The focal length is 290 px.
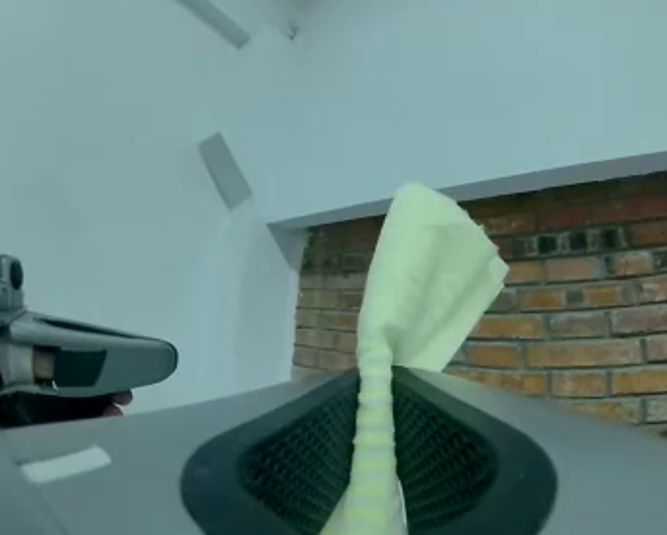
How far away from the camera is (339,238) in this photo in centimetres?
90.7

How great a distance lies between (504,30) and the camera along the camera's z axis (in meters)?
0.506

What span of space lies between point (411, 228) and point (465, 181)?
0.492m

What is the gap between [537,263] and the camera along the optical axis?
539 mm

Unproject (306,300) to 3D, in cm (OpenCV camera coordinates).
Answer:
(-8.7, 10.6, 94.3)

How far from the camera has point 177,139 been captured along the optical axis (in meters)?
0.812

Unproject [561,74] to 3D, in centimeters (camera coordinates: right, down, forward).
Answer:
(47.2, -39.8, 41.7)

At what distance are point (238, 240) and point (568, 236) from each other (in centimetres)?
87.4

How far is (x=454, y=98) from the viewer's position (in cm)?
57.1

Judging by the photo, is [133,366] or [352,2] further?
[352,2]

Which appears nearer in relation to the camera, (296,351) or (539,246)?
(539,246)

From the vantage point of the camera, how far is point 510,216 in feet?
1.942

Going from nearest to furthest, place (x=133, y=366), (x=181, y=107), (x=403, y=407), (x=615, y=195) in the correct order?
(x=403, y=407) < (x=133, y=366) < (x=615, y=195) < (x=181, y=107)

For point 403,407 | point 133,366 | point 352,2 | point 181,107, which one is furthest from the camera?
point 352,2

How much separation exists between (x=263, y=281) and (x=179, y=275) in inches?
9.50

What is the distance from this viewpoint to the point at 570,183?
1.515 feet

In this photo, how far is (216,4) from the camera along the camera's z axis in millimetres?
817

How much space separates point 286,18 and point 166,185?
971 millimetres

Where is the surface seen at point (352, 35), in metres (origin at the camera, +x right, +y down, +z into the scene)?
(0.046, -0.823, 0.851)

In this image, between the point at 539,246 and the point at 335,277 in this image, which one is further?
the point at 335,277

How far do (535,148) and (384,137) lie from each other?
1.201 ft

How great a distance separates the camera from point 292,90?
0.981 metres

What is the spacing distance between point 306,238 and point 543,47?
2.904 ft
